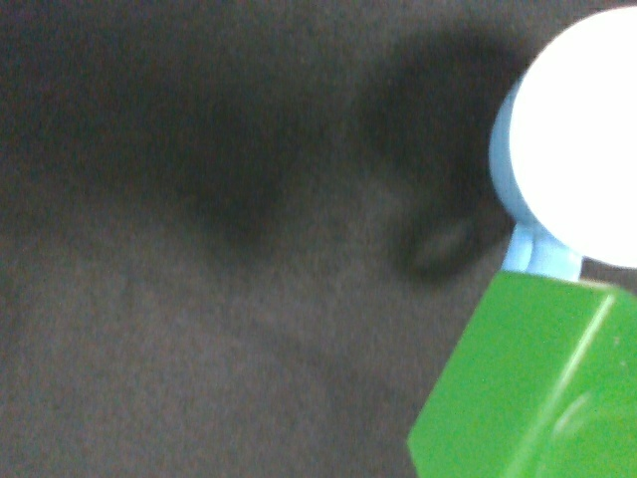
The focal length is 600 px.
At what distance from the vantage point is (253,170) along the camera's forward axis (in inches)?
7.87

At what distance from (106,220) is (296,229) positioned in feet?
0.206

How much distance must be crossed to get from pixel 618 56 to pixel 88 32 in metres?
0.159

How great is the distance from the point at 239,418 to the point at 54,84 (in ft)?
0.413

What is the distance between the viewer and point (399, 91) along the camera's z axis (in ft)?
0.652

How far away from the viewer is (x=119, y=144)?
20.1cm

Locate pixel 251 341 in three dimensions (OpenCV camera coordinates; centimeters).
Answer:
(-2.3, 3.3, 20.0)

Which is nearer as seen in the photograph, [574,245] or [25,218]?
[574,245]

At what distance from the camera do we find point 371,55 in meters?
0.199

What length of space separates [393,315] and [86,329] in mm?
101

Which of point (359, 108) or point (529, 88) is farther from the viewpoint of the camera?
point (359, 108)

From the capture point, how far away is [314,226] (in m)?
0.200

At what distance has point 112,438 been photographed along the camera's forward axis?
201 mm

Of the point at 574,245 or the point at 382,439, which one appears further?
the point at 382,439

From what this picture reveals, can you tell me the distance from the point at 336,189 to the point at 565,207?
0.253 feet

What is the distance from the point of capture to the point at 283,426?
200 mm

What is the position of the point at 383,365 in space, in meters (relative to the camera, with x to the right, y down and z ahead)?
(0.021, 0.041, 0.199)

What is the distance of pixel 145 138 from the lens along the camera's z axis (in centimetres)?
20.0

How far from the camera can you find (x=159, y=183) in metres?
0.200

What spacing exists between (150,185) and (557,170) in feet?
0.412

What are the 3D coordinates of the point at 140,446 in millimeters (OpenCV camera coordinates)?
(-59, 68, 201)
